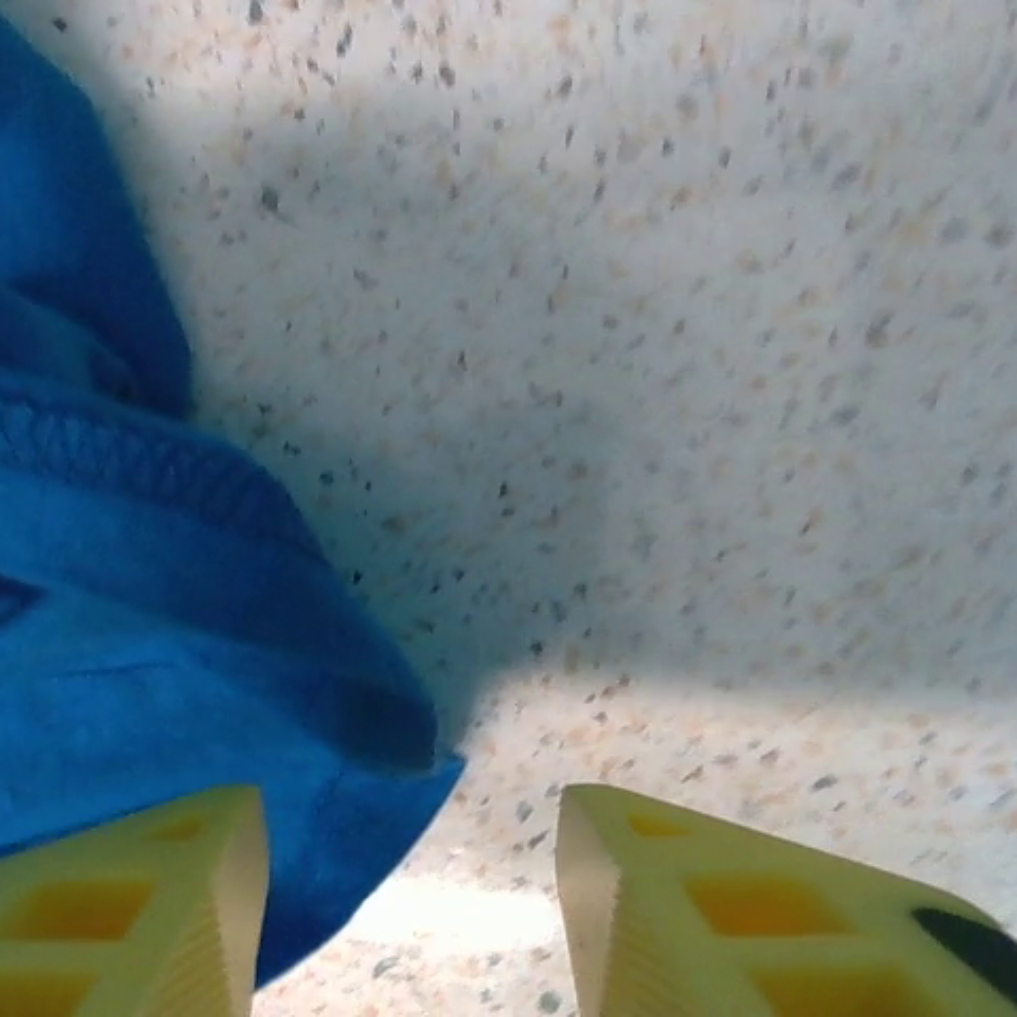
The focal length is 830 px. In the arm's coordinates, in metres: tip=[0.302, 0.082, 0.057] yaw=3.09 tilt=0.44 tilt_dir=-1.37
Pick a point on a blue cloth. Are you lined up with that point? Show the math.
Blue cloth: at (26, 613)
Spot straight below the gripper: (443, 715)
Gap right in the picture ≈ -0.045 m
Gap up in the picture ≈ 0.024 m
Picture right, in the arm's axes = (cos(yaw), sin(yaw)) = (cos(3.09), sin(3.09)) = (-0.999, 0.052)
Picture up, in the arm's axes = (-sin(yaw), cos(yaw)) = (-0.052, -0.999)
Move = gap right * picture right + gap up * picture up = -0.045 * (-0.999, 0.052) + 0.024 * (-0.052, -0.999) = (0.044, -0.026) m
New position = tip + move = (0.302, 0.082) + (0.044, -0.026) = (0.346, 0.056) m
Distance to move = sqrt(0.044^2 + (-0.026)^2) = 0.051 m
Lined up (within 0.02 m)? 0.051 >= 0.02, so no
